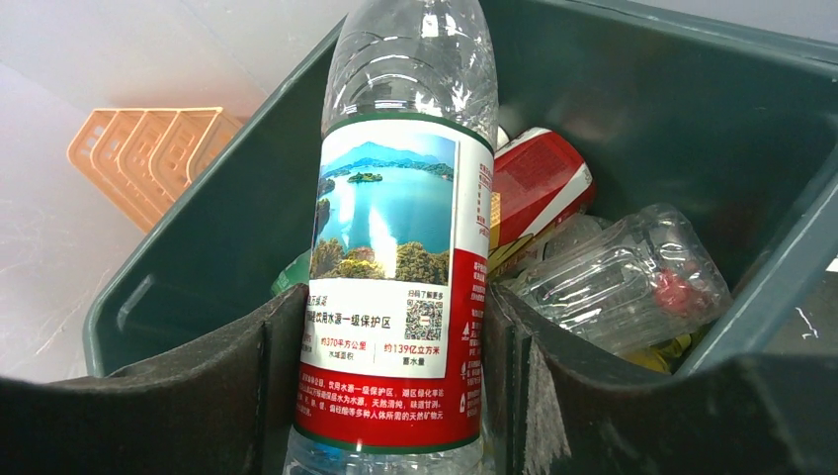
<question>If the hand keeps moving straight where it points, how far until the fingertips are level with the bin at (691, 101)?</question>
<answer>Still 8.0 cm.</answer>
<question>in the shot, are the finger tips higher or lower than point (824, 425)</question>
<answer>The finger tips are higher in the shot.</answer>
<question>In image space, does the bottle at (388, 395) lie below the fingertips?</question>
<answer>Yes.</answer>
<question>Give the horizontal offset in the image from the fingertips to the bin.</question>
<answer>12.8 cm to the right.</answer>
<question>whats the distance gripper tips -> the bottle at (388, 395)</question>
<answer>4.6 cm, roughly.</answer>
